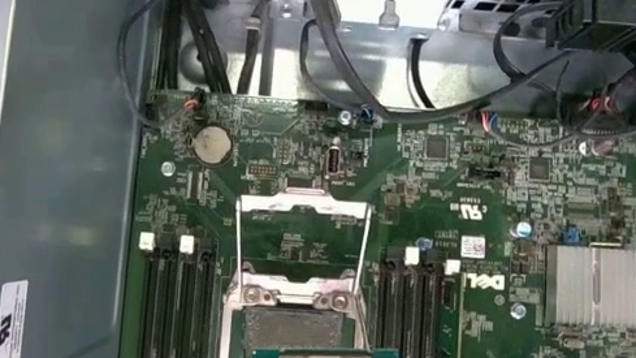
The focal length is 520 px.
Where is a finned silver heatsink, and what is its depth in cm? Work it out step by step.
Position in the image: (591, 281)
Edges: (590, 325), (593, 247)
Apparent size = √((593 - 590)² + (325 - 247)²) = 78 px
True size ≈ 4.1 cm
Distance = focal length × true size / apparent size = 520 × 4.1 / 78 = 27.3 cm
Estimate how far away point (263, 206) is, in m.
0.23
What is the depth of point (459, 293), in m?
0.24
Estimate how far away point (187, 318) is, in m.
0.27
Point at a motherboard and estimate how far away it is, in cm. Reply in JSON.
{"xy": [515, 270], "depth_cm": 27.7}
